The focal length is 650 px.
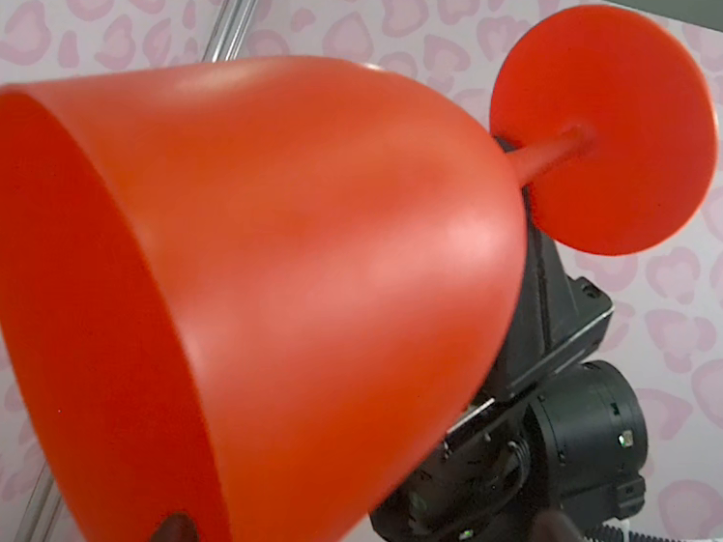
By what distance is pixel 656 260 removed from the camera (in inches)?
31.69

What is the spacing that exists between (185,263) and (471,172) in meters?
0.065

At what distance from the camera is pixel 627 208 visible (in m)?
0.204

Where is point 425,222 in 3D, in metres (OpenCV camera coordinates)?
(0.011, -0.008, 0.113)

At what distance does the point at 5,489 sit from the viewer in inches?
32.88

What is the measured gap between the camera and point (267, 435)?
8.8 cm

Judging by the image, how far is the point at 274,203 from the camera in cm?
9.4

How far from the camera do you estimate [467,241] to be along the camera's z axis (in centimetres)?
12.1

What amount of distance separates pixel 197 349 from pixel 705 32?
91.1 centimetres

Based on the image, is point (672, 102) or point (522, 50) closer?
point (672, 102)

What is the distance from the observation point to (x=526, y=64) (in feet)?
0.682

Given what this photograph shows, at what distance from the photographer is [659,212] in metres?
0.198

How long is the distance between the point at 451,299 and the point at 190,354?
5.1 cm

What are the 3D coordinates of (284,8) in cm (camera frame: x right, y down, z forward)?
(-11.2, -35.8, 90.0)

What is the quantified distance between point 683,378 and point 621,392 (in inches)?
20.14

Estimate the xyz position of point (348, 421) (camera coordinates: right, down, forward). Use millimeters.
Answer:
(-2, 20, 99)

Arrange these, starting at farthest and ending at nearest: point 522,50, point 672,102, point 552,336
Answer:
1. point 552,336
2. point 522,50
3. point 672,102

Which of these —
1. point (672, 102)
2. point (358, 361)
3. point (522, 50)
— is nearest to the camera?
point (358, 361)

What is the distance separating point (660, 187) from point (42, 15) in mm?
619

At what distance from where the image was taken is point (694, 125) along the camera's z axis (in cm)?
18.4

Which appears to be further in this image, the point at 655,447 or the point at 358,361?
the point at 655,447

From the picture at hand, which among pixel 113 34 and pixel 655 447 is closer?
pixel 113 34

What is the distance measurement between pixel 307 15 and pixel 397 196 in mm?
857
